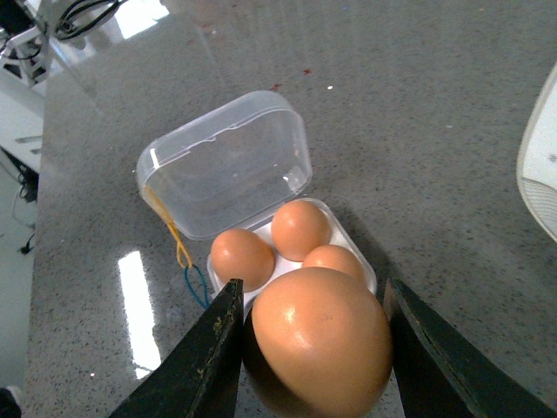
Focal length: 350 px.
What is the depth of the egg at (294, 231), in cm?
23.9
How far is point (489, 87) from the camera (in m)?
0.328
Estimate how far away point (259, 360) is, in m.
0.085
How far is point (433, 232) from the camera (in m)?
0.257
